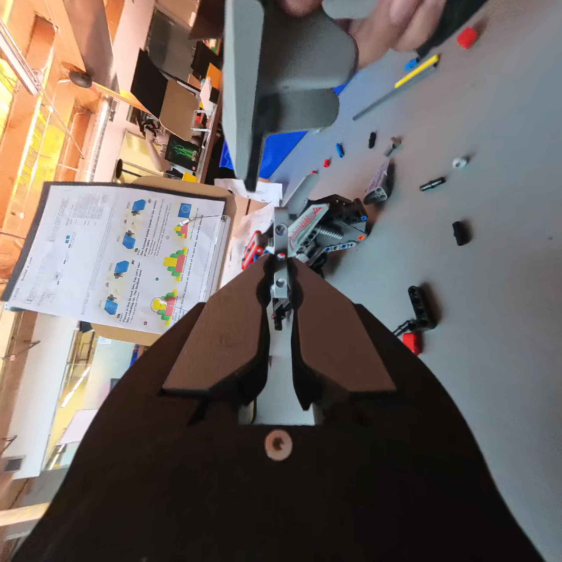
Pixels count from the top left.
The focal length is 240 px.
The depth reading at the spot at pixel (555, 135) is 0.4 ft.
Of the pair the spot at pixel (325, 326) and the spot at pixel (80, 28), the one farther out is the spot at pixel (80, 28).
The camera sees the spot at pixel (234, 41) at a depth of 0.3 ft.
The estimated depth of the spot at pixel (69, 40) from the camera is 14.2 ft.
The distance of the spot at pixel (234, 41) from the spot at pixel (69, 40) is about 23.4 ft.
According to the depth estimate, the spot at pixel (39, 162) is 15.5 ft from the camera.
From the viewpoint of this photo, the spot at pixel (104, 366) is 16.3 ft away.
